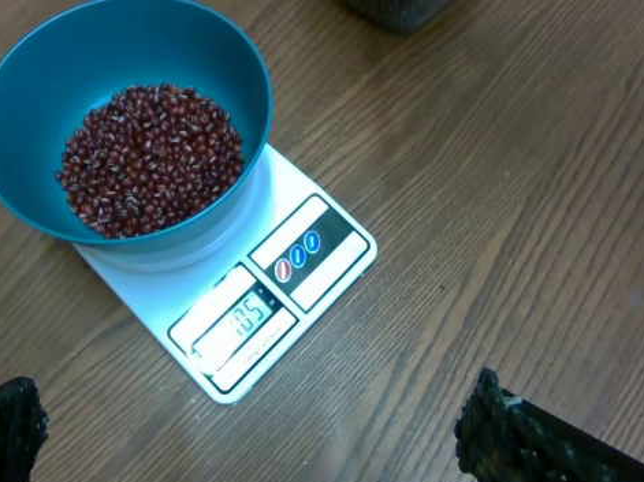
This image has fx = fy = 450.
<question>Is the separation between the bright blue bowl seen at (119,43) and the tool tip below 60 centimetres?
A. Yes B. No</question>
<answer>A. Yes</answer>
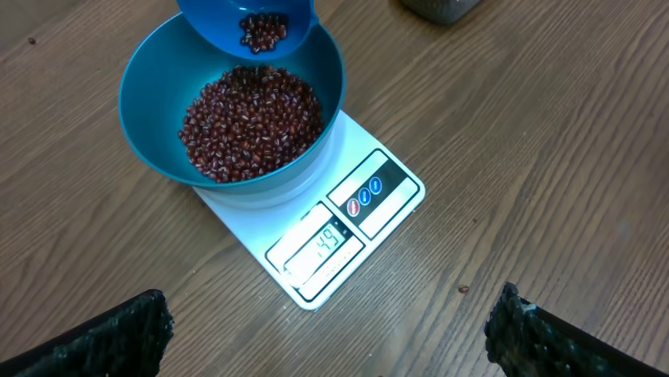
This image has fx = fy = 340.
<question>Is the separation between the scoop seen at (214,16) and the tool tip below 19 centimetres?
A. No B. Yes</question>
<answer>A. No</answer>
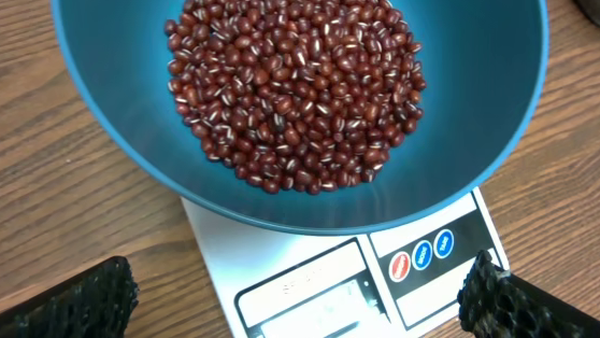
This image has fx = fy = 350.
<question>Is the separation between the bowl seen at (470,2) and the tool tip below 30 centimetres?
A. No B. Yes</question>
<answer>B. Yes</answer>
